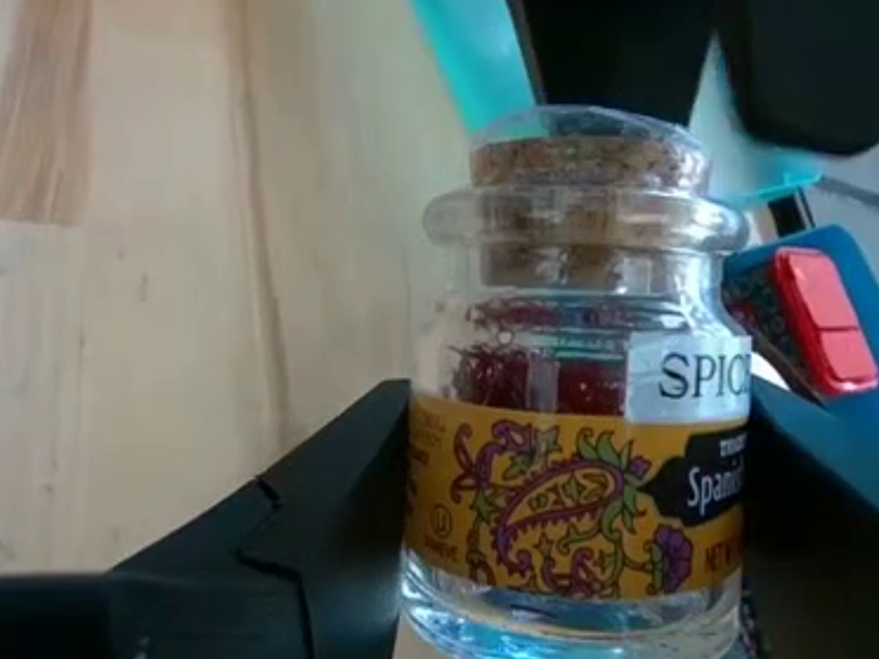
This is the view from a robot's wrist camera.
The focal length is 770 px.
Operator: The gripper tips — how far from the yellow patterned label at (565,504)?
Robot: 0.032m.
